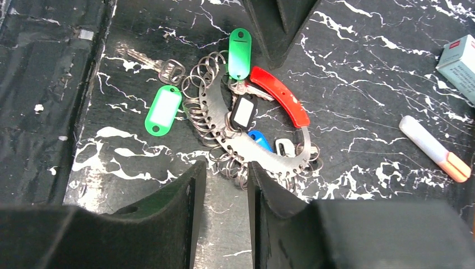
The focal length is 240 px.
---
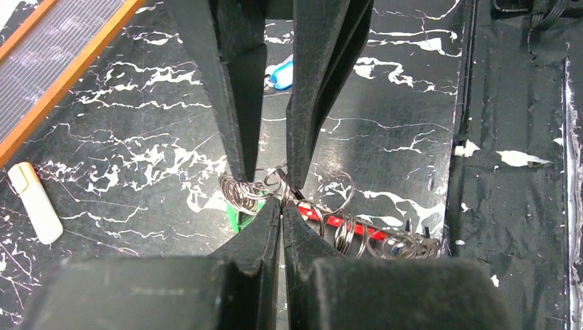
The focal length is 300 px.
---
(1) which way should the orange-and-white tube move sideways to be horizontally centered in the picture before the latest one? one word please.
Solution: Left
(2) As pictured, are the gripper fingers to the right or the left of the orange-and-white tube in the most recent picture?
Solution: Right
